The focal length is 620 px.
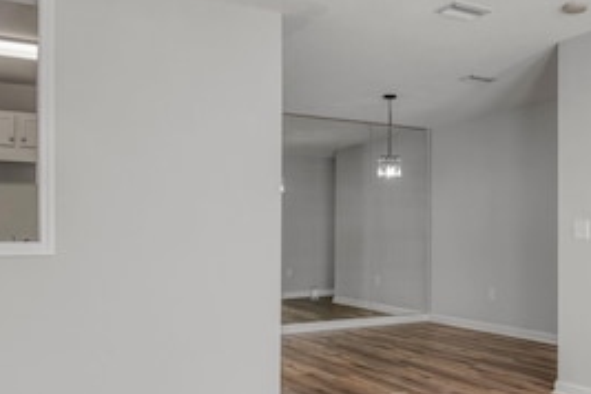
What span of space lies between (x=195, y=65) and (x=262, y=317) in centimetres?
152

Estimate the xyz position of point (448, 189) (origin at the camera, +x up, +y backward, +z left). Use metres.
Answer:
(0.08, -7.46, -1.89)

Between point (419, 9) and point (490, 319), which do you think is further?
point (490, 319)

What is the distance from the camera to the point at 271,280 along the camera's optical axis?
12.6ft

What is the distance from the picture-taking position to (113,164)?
3.48m

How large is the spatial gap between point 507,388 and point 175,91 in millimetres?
2981

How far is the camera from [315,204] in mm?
7429

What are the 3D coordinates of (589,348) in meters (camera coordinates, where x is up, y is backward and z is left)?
(-1.01, -3.90, -1.97)

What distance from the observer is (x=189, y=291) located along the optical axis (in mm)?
3604

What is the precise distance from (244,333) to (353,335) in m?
2.99

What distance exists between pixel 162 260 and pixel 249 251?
51cm

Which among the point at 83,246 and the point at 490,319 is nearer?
the point at 83,246

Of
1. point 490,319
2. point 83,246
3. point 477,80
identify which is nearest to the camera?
point 83,246

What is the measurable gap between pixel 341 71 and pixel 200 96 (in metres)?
1.89

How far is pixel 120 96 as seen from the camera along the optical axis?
138 inches

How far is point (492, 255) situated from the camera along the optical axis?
670 cm

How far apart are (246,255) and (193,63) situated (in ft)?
3.76

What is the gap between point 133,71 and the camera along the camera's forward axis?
140 inches

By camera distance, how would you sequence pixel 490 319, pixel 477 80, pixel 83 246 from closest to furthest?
pixel 83 246 → pixel 477 80 → pixel 490 319

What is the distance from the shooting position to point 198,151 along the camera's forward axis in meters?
3.68

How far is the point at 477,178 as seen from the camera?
277 inches

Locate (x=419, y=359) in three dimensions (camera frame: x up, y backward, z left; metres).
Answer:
(-1.43, -5.27, -1.09)

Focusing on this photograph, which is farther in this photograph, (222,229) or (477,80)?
(477,80)
